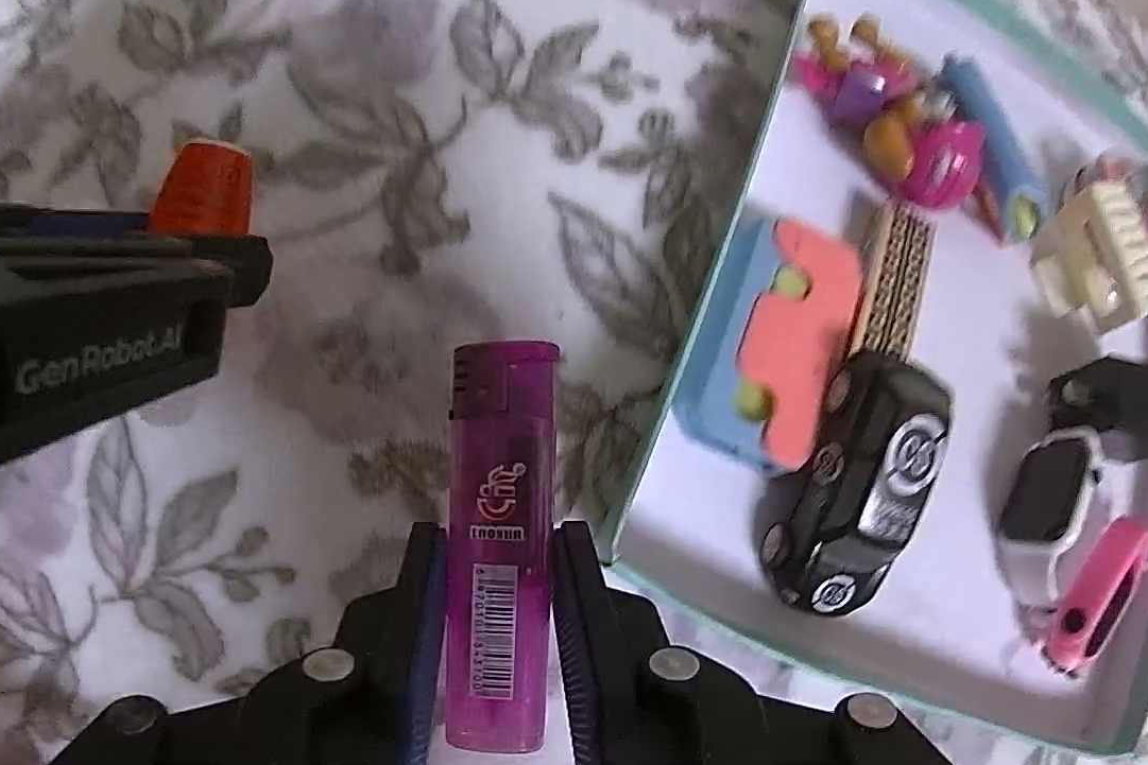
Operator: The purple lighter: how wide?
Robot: Around 1.8 centimetres.
